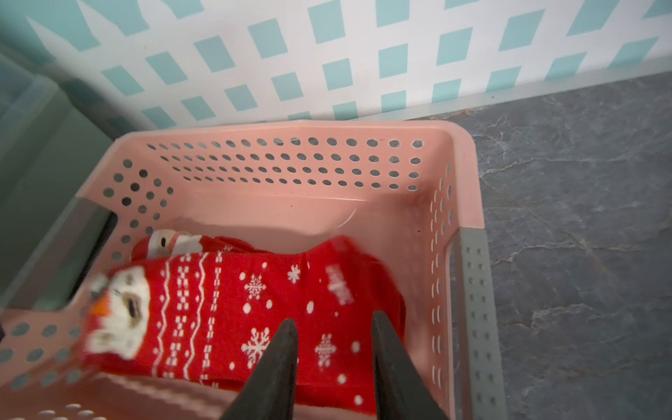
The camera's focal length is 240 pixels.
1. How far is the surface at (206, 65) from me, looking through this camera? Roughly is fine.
That's 0.27 m.
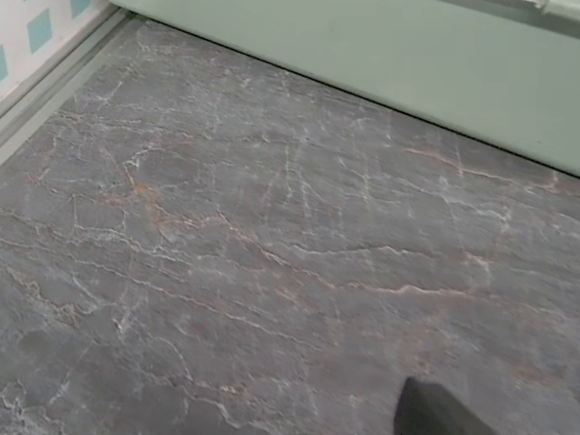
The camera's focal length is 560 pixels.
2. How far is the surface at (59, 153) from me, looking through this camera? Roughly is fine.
That's 0.33 m.
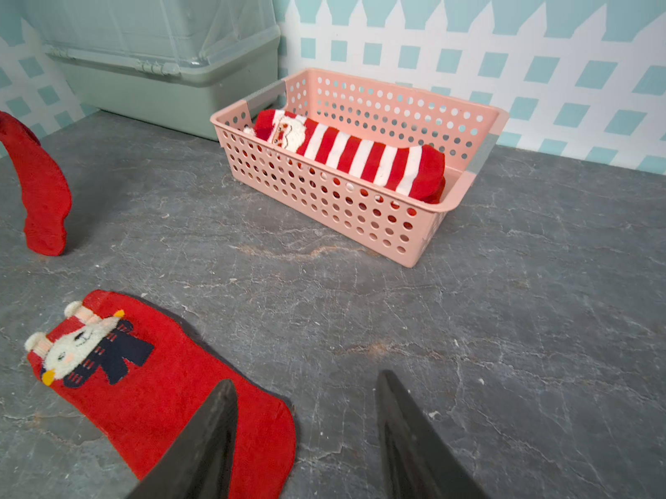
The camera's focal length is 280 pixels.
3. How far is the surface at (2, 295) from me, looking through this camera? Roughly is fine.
That's 0.25 m.
